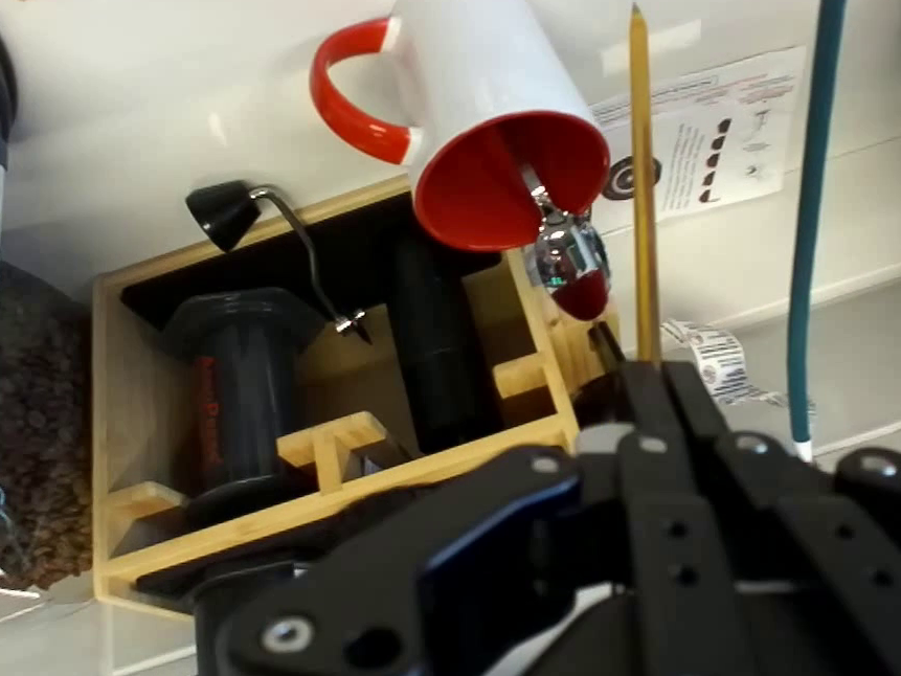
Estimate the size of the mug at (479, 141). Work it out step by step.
Physical span ≈ 12.7 cm
Edge pixels: (392, 10), (539, 232)
Span in the image = √((539 - 392)² + (232 - 10)²) = 266 px
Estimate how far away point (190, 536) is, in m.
0.383
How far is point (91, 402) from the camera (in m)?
0.445
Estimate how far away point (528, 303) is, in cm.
42.7
